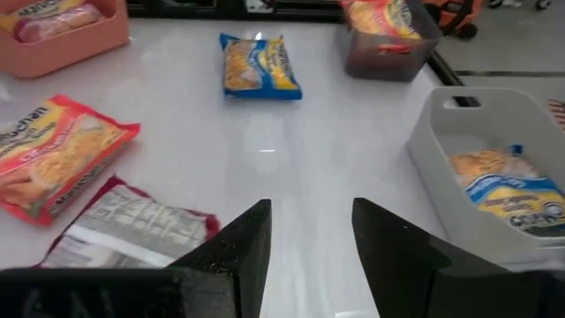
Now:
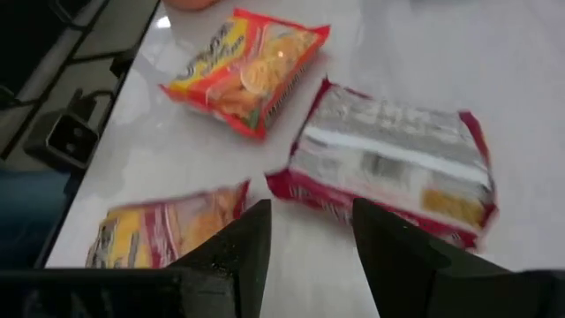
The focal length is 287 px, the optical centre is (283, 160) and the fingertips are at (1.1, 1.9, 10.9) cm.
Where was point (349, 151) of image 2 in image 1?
[101, 248]
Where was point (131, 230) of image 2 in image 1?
out of view
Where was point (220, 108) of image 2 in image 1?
[2, 196]
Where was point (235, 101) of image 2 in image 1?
[18, 191]
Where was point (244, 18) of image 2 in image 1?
[61, 104]
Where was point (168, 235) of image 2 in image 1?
out of view
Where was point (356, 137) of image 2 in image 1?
[110, 236]
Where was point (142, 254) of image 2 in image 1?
out of view
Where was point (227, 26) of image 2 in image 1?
[40, 112]
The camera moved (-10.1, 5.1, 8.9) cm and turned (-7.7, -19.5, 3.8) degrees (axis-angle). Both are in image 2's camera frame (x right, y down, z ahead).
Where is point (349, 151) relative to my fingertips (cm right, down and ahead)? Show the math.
Same point in image 1: (101, 248)
Lens distortion: small
Corrected for the turn = (101, 248) rotated by (7.7, 19.5, -3.8) degrees = (224, 205)
Shift in x = 224 - 349 = -125 px
Pixels from centre = 224 - 283 = -59 px
Depth = (focal length * move right - pixels from centre * move ahead) / shift = (287 * (-10.1) - (-59) * 8.9) / (-125) = (-2898.7 - (-525.1)) / (-125) = -2373.6 / (-125) = 19.0 cm
Right of the camera = (x - centre x) * depth / focal length = (349 - 283) * 19.0 / 287 = 4.4 cm
Down from the camera = (y - centre y) * depth / focal length = (151 - 160) * 19.0 / 287 = -0.6 cm
Offset = (right, down, depth) - fingertips = (4.4, -0.6, 19.0) - (1.1, 1.9, 10.9) = (3.3, -2.5, 8.1) cm
Would closing now pinch that exact spot? no
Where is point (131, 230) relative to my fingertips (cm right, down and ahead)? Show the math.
Same point in image 1: out of view, so can't triangulate
Depth: about 18.7 cm
Right of the camera: about -10.1 cm
Down from the camera: about 4.6 cm
Offset = (right, down, depth) - fingertips = (-10.1, 4.6, 18.7) - (1.1, 1.9, 10.9) = (-11.2, 2.7, 7.8) cm
Would closing now pinch that exact spot? no
